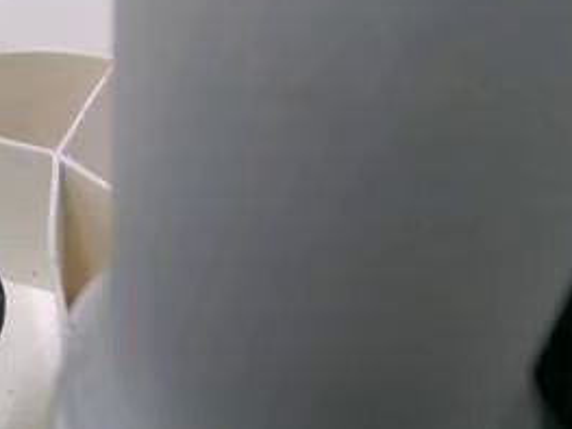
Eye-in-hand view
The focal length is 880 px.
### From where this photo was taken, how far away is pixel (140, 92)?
53 mm.

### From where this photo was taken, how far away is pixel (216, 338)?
59 mm.

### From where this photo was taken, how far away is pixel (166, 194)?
55 mm.

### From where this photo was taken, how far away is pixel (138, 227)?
59 mm.

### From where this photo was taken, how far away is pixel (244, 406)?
61 mm.

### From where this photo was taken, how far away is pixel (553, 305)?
70 mm.

